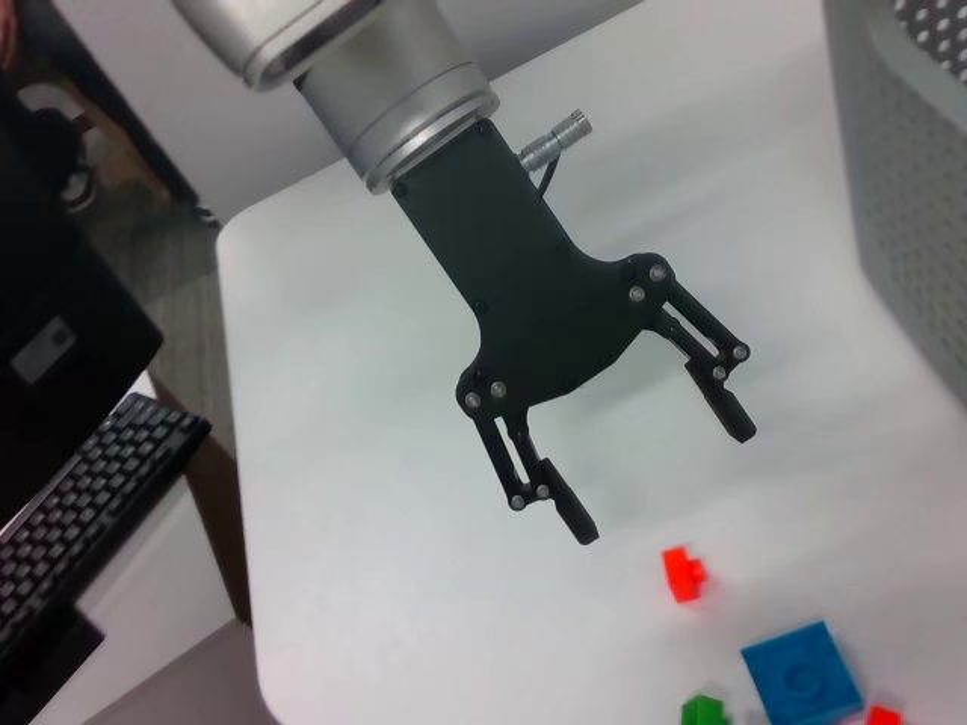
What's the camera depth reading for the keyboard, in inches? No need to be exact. Around 32 inches.
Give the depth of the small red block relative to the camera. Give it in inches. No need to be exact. Around 14 inches.
